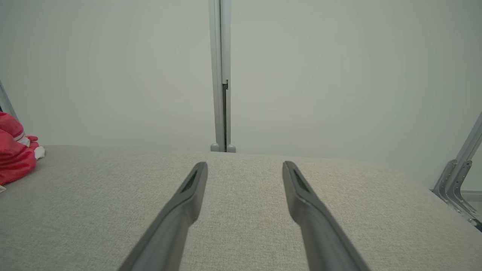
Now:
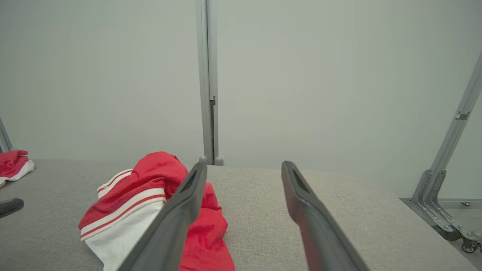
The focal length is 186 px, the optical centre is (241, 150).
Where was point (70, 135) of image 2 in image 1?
[81, 122]
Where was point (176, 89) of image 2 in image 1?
[187, 72]
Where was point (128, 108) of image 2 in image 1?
[138, 94]
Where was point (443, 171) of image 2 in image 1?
[469, 162]
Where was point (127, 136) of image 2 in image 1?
[137, 122]
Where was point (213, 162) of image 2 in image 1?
[225, 150]
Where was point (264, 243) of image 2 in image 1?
[291, 237]
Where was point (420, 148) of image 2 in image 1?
[446, 137]
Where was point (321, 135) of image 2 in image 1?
[339, 122]
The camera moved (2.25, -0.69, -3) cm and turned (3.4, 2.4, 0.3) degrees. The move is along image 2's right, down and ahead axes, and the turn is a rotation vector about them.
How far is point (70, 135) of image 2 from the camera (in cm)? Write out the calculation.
Match in image 1: (81, 122)
Lens distortion: small
Without the rotation = (81, 122) rotated by (-3.4, -2.4, -0.3) degrees = (68, 133)
Parallax in x = 68 - 70 = -2 px, too small to triangulate
Depth by eye ≈ 83.0 cm
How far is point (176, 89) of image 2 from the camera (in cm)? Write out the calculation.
Match in image 1: (187, 72)
Lens distortion: small
Without the rotation = (187, 72) rotated by (-3.4, -2.4, -0.3) degrees = (179, 84)
Parallax in y = 84 - 89 = -5 px, too small to triangulate
Depth by eye ≈ 73.8 cm
